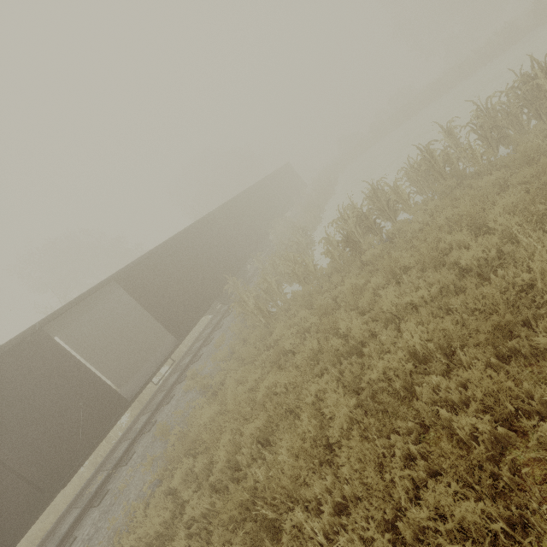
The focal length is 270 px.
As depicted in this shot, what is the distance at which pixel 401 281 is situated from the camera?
6.93 m

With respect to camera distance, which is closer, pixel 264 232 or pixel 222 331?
pixel 222 331

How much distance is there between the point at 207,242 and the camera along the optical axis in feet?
49.6

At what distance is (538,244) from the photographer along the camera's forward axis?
4449mm

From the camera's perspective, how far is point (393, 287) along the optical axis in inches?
254

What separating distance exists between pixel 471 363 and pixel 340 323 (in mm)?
2801

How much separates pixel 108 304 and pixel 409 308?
42.6 ft

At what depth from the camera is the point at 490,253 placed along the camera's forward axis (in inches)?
192

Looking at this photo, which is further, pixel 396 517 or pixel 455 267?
pixel 455 267

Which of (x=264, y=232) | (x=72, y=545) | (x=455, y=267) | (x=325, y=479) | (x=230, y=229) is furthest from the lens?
(x=264, y=232)

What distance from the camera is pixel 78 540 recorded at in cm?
667

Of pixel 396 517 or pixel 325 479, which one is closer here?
pixel 396 517

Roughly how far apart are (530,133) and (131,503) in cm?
1414

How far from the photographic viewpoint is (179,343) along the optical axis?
10.8 metres

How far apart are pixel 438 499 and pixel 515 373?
1864 mm

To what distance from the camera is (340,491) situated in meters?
3.71

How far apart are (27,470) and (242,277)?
12.0m

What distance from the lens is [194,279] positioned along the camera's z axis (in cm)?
1312

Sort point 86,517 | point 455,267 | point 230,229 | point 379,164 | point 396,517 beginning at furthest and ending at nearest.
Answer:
point 379,164 > point 230,229 > point 86,517 > point 455,267 > point 396,517

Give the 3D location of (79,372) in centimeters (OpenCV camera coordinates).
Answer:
(-578, 293, 812)

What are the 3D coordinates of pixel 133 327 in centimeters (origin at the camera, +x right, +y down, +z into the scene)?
(-681, 264, 1333)
